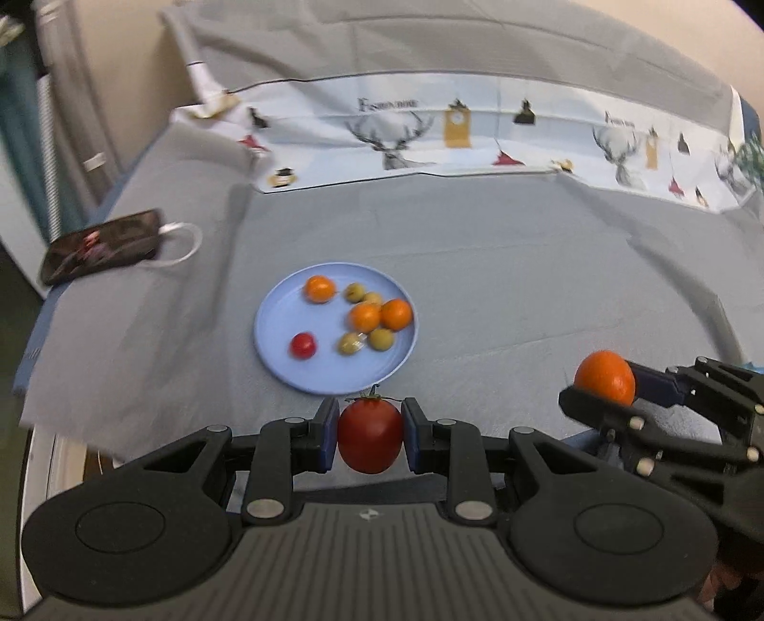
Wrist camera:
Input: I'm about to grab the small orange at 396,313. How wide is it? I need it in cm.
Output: Looks like 3.7 centimetres.
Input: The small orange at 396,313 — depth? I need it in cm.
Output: Its depth is about 41.8 centimetres.
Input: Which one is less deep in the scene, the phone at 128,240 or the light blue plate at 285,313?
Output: Pretty sure it's the phone.
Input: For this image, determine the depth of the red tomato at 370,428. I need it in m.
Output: 0.127 metres.
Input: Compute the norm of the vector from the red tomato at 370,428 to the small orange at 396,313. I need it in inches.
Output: ~11.7 inches
